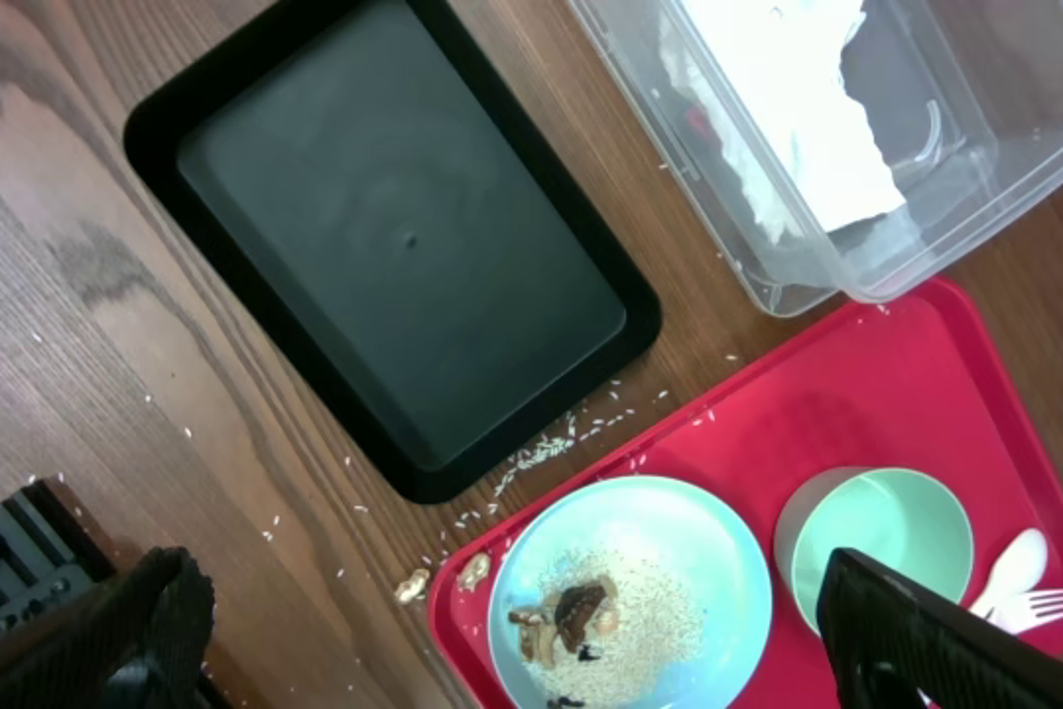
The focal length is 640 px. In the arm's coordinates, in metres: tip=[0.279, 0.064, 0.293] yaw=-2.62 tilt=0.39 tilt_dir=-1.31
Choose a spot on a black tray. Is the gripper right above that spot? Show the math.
Black tray: at (345, 160)
Spot straight below the gripper: (460, 369)
Offset right in the picture: about -0.071 m
Offset up in the picture: about 0.127 m
Picture right, in the arm's axes = (cos(yaw), sin(yaw)) = (cos(-2.62), sin(-2.62)) = (-0.867, -0.498)
Picture up, in the arm's axes = (-sin(yaw), cos(yaw)) = (0.498, -0.867)
Move = offset right * picture right + offset up * picture up = -0.071 * (-0.867, -0.498) + 0.127 * (0.498, -0.867) = (0.125, -0.075) m
New position = tip + move = (0.279, 0.064) + (0.125, -0.075) = (0.404, -0.011) m
Distance to move = sqrt(0.125^2 + (-0.075)^2) = 0.146 m
Lined up (within 0.02 m)? 0.146 >= 0.02, so no
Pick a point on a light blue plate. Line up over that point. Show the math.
Light blue plate: at (678, 515)
Spot straight below the gripper: (460, 369)
Offset right in the picture: about 0.144 m
Offset up in the picture: about -0.095 m
Picture right, in the arm's axes = (cos(yaw), sin(yaw)) = (cos(-2.62), sin(-2.62)) = (-0.867, -0.498)
Picture up, in the arm's axes = (-sin(yaw), cos(yaw)) = (0.498, -0.867)
Move = offset right * picture right + offset up * picture up = 0.144 * (-0.867, -0.498) + (-0.095) * (0.498, -0.867) = (-0.172, 0.011) m
New position = tip + move = (0.279, 0.064) + (-0.172, 0.011) = (0.107, 0.075) m
Distance to move = sqrt((-0.172)^2 + 0.011^2) = 0.172 m
Lined up already (within 0.02 m)? 0.172 >= 0.02, so no
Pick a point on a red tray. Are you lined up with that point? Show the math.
Red tray: at (882, 390)
Spot straight below the gripper: (460, 369)
Offset right in the picture: about 0.286 m
Offset up in the picture: about -0.013 m
Picture right, in the arm's axes = (cos(yaw), sin(yaw)) = (cos(-2.62), sin(-2.62)) = (-0.867, -0.498)
Picture up, in the arm's axes = (-sin(yaw), cos(yaw)) = (0.498, -0.867)
Move = offset right * picture right + offset up * picture up = 0.286 * (-0.867, -0.498) + (-0.013) * (0.498, -0.867) = (-0.254, -0.131) m
New position = tip + move = (0.279, 0.064) + (-0.254, -0.131) = (0.025, -0.067) m
Distance to move = sqrt((-0.254)^2 + (-0.131)^2) = 0.286 m
Lined up (within 0.02 m)? 0.286 >= 0.02, so no
